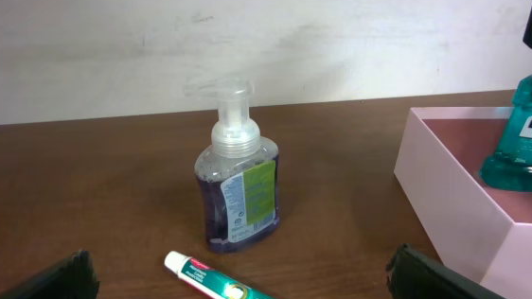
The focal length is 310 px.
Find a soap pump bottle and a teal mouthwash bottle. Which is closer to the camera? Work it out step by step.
Soap pump bottle: at (238, 162), depth ≈ 25.6 cm
Teal mouthwash bottle: at (515, 168), depth ≈ 32.1 cm
Depths: 25.6 < 32.1
Closer to the camera: soap pump bottle
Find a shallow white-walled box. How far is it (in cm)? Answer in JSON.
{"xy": [484, 221], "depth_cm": 21.7}
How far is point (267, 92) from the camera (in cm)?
60.5
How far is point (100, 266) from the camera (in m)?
0.30
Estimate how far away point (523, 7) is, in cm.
54.6
